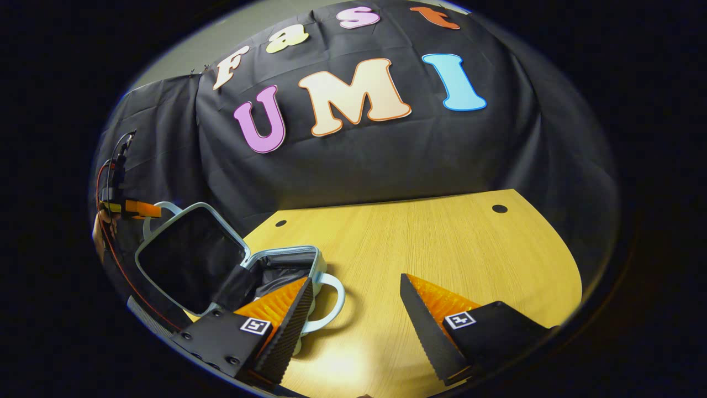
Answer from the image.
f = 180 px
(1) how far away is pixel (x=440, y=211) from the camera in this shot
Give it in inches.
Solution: Around 21.6 inches.
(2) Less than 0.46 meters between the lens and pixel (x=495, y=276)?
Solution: Yes.
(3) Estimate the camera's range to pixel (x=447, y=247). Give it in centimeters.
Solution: The camera is 38.9 centimeters from pixel (x=447, y=247).
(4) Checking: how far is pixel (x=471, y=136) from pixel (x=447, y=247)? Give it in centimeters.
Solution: 46.3 centimeters
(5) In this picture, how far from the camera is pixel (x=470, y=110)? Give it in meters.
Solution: Approximately 0.447 meters.
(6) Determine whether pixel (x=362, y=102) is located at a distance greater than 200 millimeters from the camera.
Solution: Yes.
